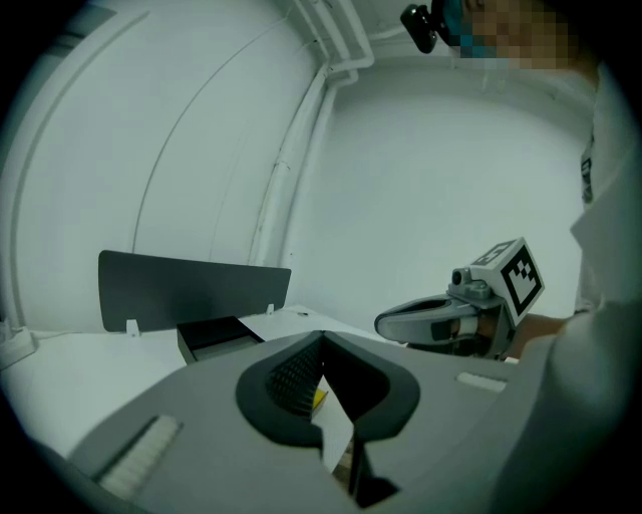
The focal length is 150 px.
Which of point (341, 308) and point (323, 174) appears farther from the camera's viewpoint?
point (323, 174)

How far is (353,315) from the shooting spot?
877mm

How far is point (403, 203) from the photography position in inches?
32.62

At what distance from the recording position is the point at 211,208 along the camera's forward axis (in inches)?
20.85

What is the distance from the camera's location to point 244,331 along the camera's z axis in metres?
0.417

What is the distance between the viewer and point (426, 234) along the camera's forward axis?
762 millimetres

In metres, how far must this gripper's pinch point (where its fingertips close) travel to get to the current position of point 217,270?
0.538

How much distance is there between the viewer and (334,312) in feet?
3.034

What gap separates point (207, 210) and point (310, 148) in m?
0.804

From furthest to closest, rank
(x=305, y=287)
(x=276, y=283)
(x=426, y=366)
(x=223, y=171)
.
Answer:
(x=305, y=287)
(x=276, y=283)
(x=223, y=171)
(x=426, y=366)

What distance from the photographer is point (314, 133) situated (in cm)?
93.3

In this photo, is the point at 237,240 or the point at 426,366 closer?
the point at 426,366

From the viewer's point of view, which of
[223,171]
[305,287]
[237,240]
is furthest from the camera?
[305,287]

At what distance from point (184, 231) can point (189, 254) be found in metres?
0.092

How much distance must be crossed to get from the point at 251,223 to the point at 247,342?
0.558 m

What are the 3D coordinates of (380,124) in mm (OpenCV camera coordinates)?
(467, -1051, 936)

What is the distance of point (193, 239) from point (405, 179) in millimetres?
1177

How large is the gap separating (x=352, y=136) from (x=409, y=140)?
44.9cm

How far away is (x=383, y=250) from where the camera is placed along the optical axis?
2.789 feet

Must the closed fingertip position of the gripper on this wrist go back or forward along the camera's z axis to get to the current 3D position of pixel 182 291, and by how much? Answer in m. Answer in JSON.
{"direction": "forward", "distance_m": 0.272}

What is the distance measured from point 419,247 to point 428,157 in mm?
631

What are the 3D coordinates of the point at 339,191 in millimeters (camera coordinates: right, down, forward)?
(122, -455, 999)

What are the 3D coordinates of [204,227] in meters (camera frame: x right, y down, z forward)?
(-0.480, -0.119, 0.521)

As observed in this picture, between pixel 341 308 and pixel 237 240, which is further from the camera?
pixel 341 308

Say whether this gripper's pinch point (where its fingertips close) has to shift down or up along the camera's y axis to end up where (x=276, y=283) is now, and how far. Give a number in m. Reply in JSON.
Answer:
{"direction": "down", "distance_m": 0.088}

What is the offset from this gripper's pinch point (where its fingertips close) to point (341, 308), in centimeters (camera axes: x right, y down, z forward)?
(11.4, 27.2, 80.0)

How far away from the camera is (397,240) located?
824 millimetres
